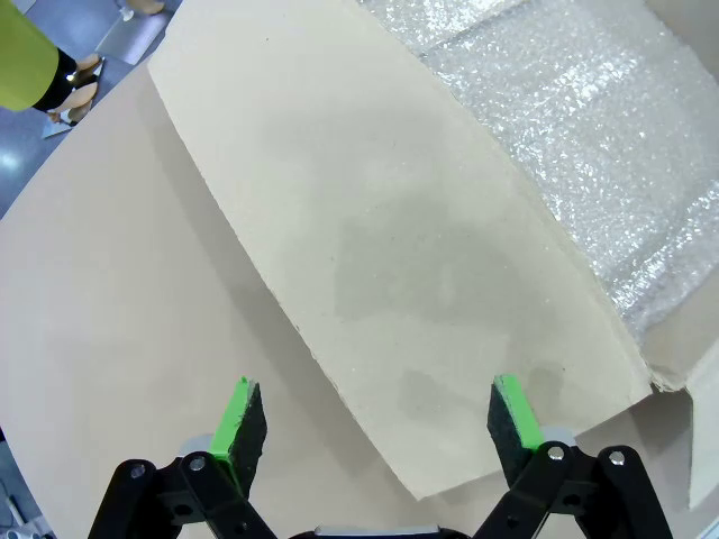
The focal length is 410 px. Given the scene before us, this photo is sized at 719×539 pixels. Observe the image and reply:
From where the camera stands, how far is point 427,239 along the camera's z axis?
0.527 ft

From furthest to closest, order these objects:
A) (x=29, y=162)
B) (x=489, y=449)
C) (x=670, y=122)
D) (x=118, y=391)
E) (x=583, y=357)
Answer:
(x=29, y=162), (x=118, y=391), (x=670, y=122), (x=489, y=449), (x=583, y=357)

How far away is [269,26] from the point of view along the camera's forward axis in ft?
0.59

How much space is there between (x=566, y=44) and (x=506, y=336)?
0.22 m

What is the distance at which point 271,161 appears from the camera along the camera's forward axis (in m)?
0.19

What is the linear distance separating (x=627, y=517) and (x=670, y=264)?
0.20 m

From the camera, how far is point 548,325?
0.462 ft

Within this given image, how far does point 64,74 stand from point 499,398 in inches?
76.82

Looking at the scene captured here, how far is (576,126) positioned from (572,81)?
3.5 centimetres

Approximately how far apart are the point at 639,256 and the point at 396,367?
169 millimetres

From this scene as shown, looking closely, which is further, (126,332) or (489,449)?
(126,332)

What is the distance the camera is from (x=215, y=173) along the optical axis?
0.705ft

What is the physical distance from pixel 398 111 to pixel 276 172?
2.71 inches

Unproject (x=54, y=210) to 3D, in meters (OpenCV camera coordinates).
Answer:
(-0.275, -0.059, 0.292)

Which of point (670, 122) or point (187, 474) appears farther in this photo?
point (670, 122)

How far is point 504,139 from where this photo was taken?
9.08 inches

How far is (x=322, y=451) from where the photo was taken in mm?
238

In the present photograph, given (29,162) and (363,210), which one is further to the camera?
(29,162)

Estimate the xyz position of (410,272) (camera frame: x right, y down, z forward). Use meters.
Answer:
(0.021, -0.001, 0.167)

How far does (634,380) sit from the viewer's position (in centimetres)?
12.6

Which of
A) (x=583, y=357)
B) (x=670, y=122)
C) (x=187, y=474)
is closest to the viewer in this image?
(x=187, y=474)

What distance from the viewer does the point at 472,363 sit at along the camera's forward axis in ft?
0.52

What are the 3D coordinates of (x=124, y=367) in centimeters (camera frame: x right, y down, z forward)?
(-17.6, 6.9, 26.5)
